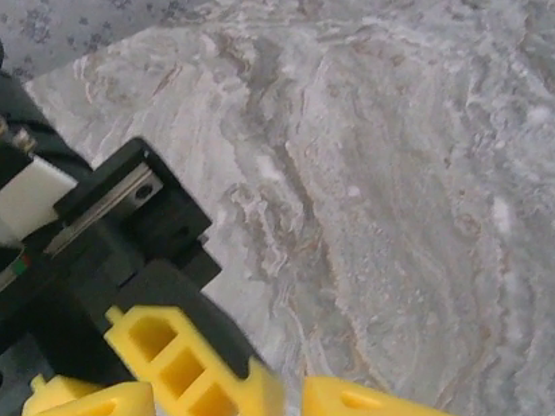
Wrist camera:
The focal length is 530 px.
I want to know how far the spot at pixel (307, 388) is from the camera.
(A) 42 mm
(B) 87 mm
B
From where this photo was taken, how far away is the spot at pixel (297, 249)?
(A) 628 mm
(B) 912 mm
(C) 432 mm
C
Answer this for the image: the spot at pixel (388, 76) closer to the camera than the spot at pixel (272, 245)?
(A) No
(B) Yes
A
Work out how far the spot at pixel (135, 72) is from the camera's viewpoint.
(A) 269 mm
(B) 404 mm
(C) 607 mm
C
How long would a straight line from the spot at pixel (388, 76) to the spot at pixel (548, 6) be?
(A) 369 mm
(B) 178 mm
B
